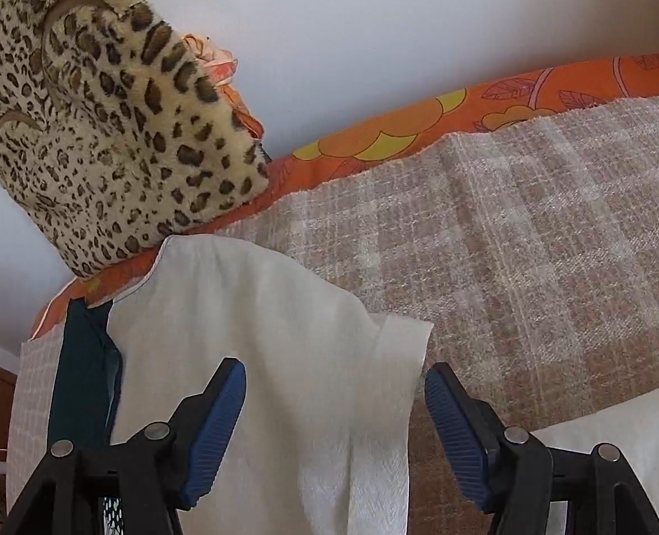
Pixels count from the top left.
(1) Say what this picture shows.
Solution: A black two-fingered gripper is held over cream cloth on a checked blanket, with a spotted furry item behind it.
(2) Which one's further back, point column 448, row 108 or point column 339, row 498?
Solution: Point column 448, row 108
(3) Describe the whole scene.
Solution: A pale cream piece of cloth lies on a brownish checked blanket, with a dark green piece of fabric at its left. Behind them are an orange floral fabric, a leopard-print furry item and a plain pale wall. Two black gripper fingers with bluish ridged pads reach in from the bottom.
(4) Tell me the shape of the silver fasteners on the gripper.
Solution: Small and round
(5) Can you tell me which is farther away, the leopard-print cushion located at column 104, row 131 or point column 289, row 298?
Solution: The leopard-print cushion located at column 104, row 131
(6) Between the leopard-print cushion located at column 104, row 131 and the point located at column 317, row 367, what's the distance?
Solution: 28.8 cm
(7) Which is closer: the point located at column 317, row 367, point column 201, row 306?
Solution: The point located at column 317, row 367
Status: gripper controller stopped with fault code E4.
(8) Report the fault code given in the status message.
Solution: The fault code is E4.
